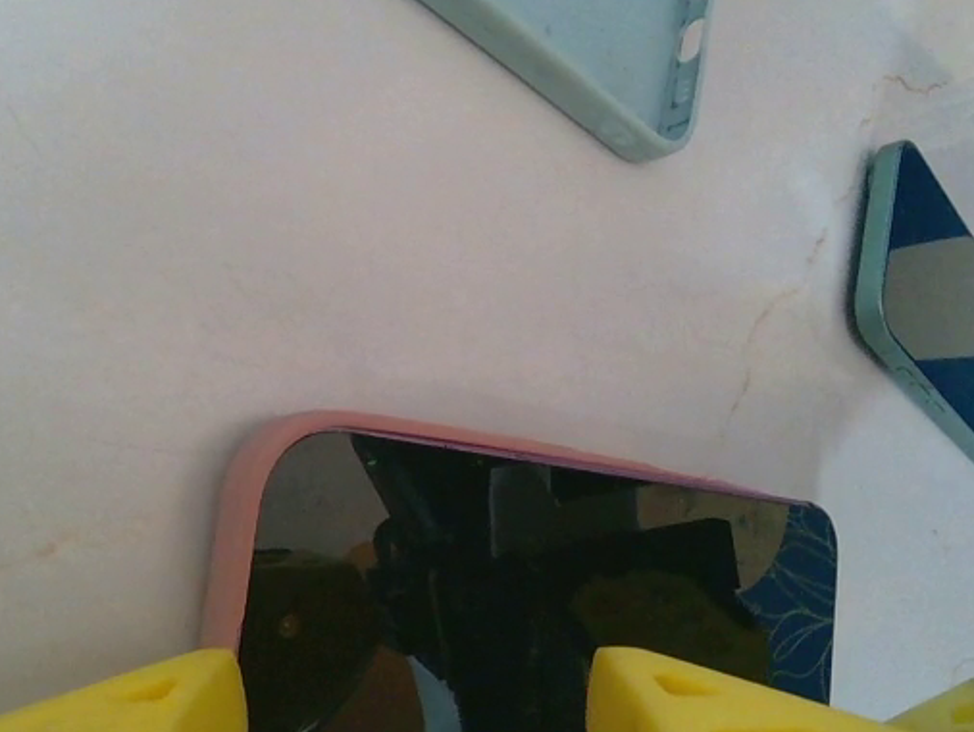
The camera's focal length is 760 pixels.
A hand reaching in from which edge of the photo is more likely to knock the phone located at (x=932, y=301), left or right?
(A) left
(B) right
Answer: B
Scanning the gripper right-to-left across the camera view, does it line up with the phone located at (x=932, y=301) after or before crossing where it is now?
(A) after
(B) before
Answer: B
